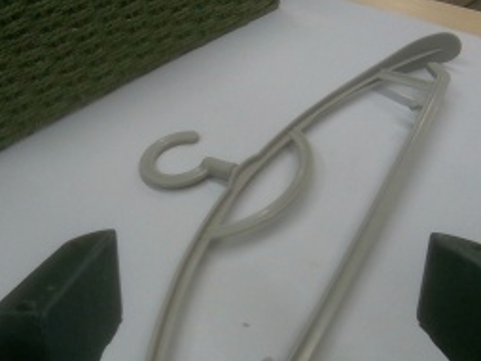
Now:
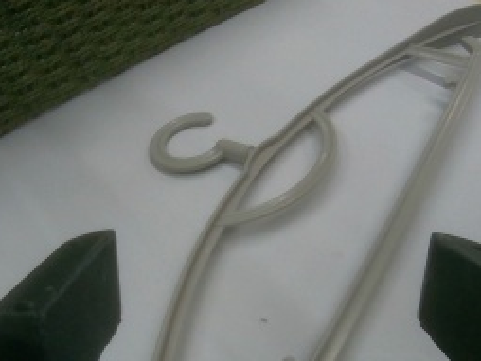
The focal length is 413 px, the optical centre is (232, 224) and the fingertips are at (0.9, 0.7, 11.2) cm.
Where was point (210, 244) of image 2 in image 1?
[197, 256]
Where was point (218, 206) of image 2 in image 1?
[204, 221]
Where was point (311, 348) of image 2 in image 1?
[288, 349]
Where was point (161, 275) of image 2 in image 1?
[152, 284]
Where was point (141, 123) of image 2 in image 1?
[131, 141]
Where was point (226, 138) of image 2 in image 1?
[211, 156]
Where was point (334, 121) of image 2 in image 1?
[310, 141]
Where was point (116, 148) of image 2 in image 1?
[108, 164]
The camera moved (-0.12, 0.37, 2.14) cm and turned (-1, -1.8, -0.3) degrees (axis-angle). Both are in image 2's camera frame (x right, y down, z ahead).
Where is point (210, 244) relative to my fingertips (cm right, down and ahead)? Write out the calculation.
In image 1: (197, 256)
Lens distortion: small
With the camera's turn undone = (197, 256) rotated by (1, 1.8, 0.3) degrees = (210, 249)
Shift in y = 249 - 244 = 5 px, too small to triangulate
Estimated depth: about 23.4 cm
Right of the camera = (x - centre x) * depth / focal length = (210 - 232) * 23.4 / 413 = -1.2 cm
Down from the camera = (y - centre y) * depth / focal length = (244 - 224) * 23.4 / 413 = 1.1 cm
From the fingertips = (right, down, depth) - fingertips = (-1.2, 1.1, 23.4) - (0.9, 0.7, 11.2) = (-2.1, 0.4, 12.2) cm
Is that point where the fingertips would close? no
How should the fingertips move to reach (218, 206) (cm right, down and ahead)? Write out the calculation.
In image 1: (204, 221)
Lens distortion: small
With the camera's turn undone = (204, 221) rotated by (1, 1.8, 0.3) degrees = (217, 214)
Shift in y = 214 - 206 = 8 px, too small to triangulate
Estimated depth: about 24.7 cm
Right of the camera = (x - centre x) * depth / focal length = (218 - 232) * 24.7 / 413 = -0.8 cm
Down from the camera = (y - centre y) * depth / focal length = (206 - 224) * 24.7 / 413 = -1.1 cm
From the fingertips = (right, down, depth) - fingertips = (-0.8, -1.1, 24.7) - (0.9, 0.7, 11.2) = (-1.7, -1.8, 13.5) cm
Is that point where the fingertips would close? no
